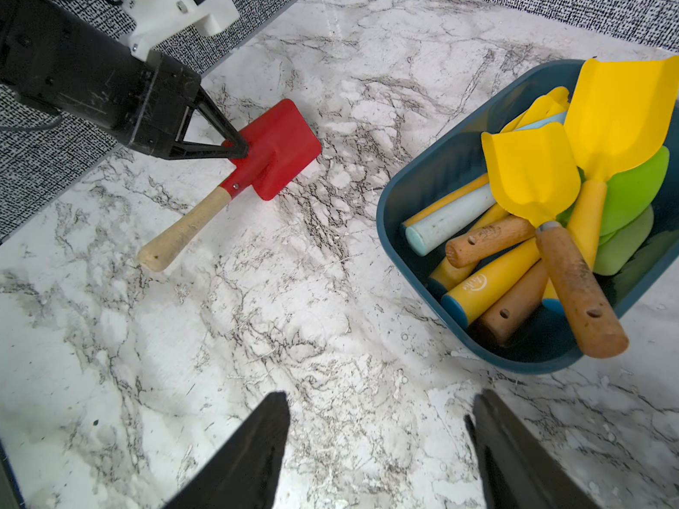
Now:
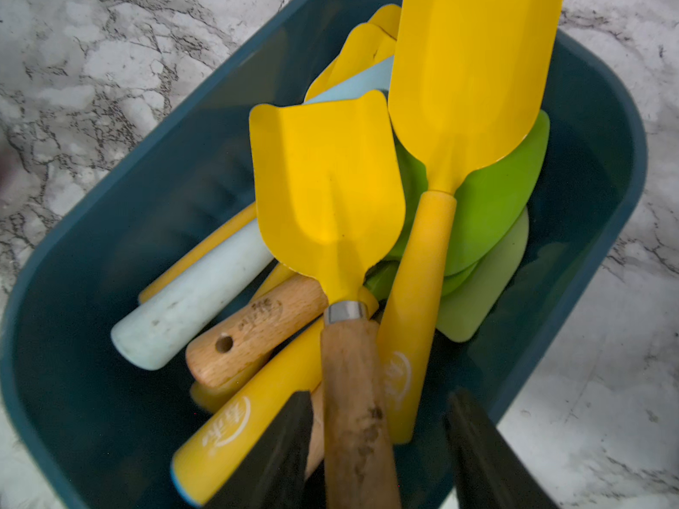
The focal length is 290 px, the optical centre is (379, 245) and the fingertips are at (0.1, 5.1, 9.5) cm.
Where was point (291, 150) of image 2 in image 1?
[503, 153]
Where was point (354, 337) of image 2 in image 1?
[564, 233]
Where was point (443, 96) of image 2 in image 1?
[598, 133]
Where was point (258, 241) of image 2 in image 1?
[482, 198]
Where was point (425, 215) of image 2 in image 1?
[587, 193]
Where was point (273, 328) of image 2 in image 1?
[496, 240]
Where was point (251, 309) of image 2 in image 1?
[482, 229]
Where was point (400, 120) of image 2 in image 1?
[571, 140]
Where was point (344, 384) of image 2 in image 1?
[564, 249]
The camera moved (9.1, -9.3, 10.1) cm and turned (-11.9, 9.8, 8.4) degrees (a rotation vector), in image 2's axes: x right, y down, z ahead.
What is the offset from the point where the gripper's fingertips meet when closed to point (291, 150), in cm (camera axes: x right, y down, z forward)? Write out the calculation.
Same point in image 1: (503, 153)
Lens distortion: small
Without the rotation = (503, 153) rotated by (11.9, -9.8, -8.4) degrees = (437, 73)
Shift in x = 437 - 291 = 146 px
Pixels from centre = 437 - 379 = 58 px
Depth = (focal length * move right - pixels from centre * move ahead) / shift = (290 * 9.1 - 58 * 10.1) / 146 = (2639 - 585.8) / 146 = 2053.2 / 146 = 14.1 cm
Right of the camera ≈ -4.2 cm
Down from the camera ≈ -4.3 cm
Offset = (right, down, depth) - fingertips = (-4.2, -4.3, 14.1) - (0.1, 5.1, 9.5) = (-4.3, -9.4, 4.6) cm
If I closed now, would that point be between the fingertips? no
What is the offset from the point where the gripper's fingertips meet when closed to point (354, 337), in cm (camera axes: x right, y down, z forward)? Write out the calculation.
Same point in image 1: (564, 233)
Lens distortion: small
Without the rotation = (564, 233) rotated by (11.9, -9.8, -8.4) degrees = (498, 153)
Shift in y = 153 - 337 = -184 px
Pixels from centre = 153 - 245 = -92 px
Depth = (focal length * move down - pixels from centre * move ahead) / shift = (290 * (-9.3) - (-92) * 10.1) / (-184) = (-2697 - (-929.2)) / (-184) = -1767.8 / (-184) = 9.6 cm
Right of the camera ≈ -0.8 cm
Down from the camera ≈ 2.8 cm
Offset = (right, down, depth) - fingertips = (-0.8, 2.8, 9.6) - (0.1, 5.1, 9.5) = (-0.9, -2.3, 0.1) cm
If I closed now, would that point be between the fingertips? no
